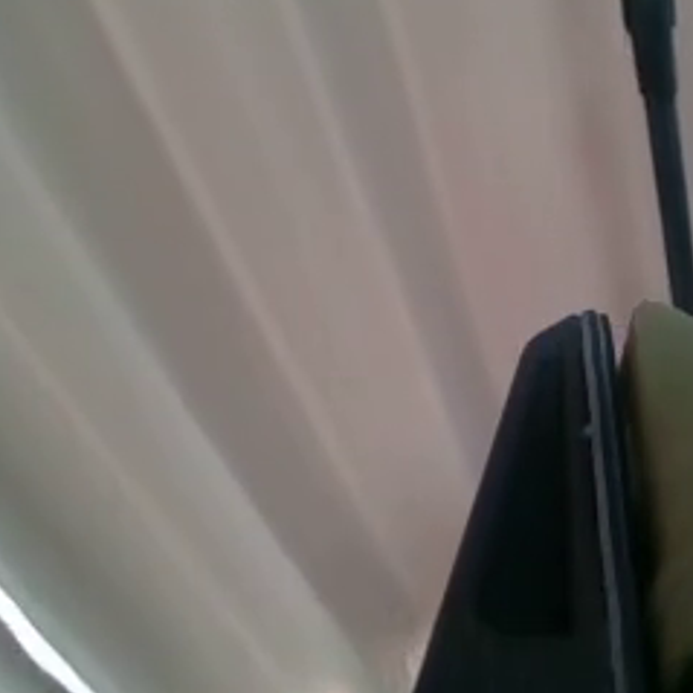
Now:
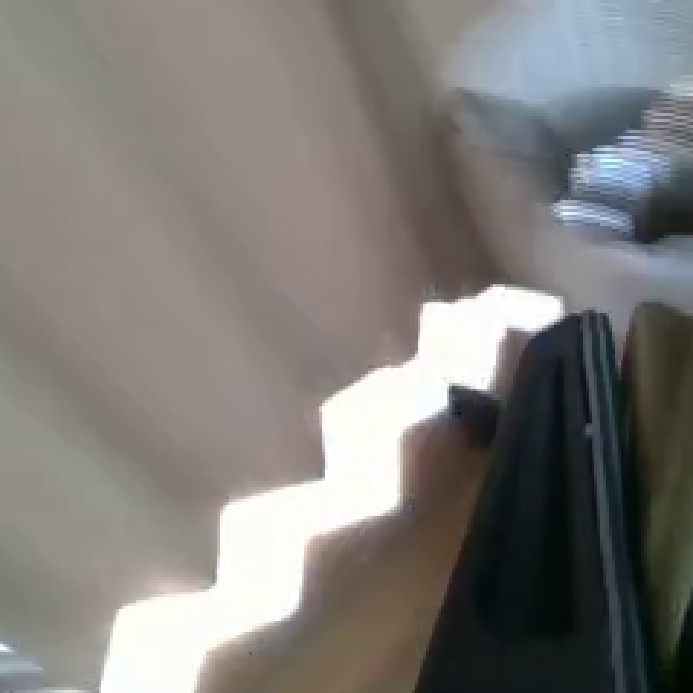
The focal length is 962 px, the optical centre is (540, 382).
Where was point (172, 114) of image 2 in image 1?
[457, 270]
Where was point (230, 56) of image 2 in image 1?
[524, 224]
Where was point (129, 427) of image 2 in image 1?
[339, 555]
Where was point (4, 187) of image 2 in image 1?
[289, 314]
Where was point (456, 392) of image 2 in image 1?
hidden
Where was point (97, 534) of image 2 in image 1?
[282, 651]
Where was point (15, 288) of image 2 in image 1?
[273, 407]
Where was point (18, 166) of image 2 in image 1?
[306, 298]
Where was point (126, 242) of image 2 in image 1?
[383, 382]
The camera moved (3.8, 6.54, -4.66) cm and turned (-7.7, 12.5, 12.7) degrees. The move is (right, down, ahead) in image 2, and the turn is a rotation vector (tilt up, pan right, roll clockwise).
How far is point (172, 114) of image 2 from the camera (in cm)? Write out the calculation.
In image 1: (457, 270)
Lens distortion: small
Without the rotation = (457, 270) rotated by (7.7, -12.5, -12.7) degrees = (195, 175)
Parallax in y = 175 - 114 = 61 px
Pixels from centre = 175 - 382 = -207 px
Depth = (focal length * move down - pixels from centre * move ahead) / parallax = (962 * 6.54 - (-207) * (-4.66)) / 61 = (6291.48 - 964.62) / 61 = 5326.86 / 61 = 87.3 cm
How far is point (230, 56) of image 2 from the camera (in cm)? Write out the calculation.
In image 1: (524, 224)
Lens distortion: small
Without the rotation = (524, 224) rotated by (7.7, -12.5, -12.7) degrees = (255, 113)
Parallax in y = 113 - 56 = 57 px
Pixels from centre = 113 - 382 = -269 px
Depth = (focal length * move down - pixels from centre * move ahead) / parallax = (962 * 6.54 - (-269) * (-4.66)) / 57 = (6291.48 - 1253.54) / 57 = 5037.94 / 57 = 88.4 cm
